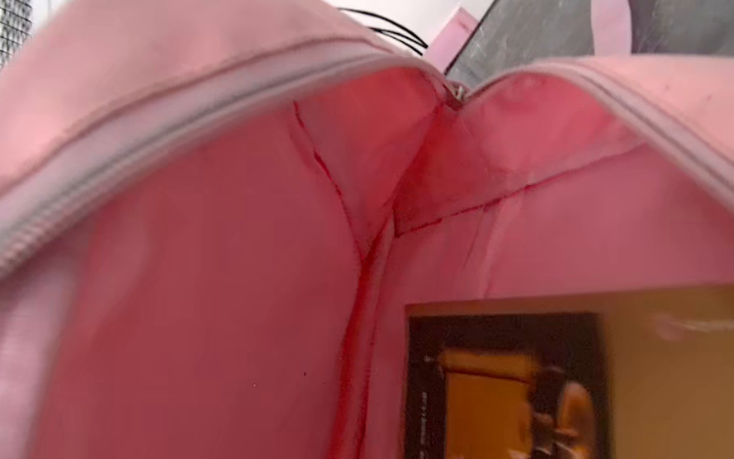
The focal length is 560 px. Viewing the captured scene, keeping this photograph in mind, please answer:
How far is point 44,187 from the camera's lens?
0.097 m

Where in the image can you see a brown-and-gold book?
(711,432)

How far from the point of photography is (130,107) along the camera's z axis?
109 mm

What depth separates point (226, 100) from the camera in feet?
0.401

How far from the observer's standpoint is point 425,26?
496 mm

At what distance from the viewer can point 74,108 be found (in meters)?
0.105

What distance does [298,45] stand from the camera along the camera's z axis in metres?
0.141
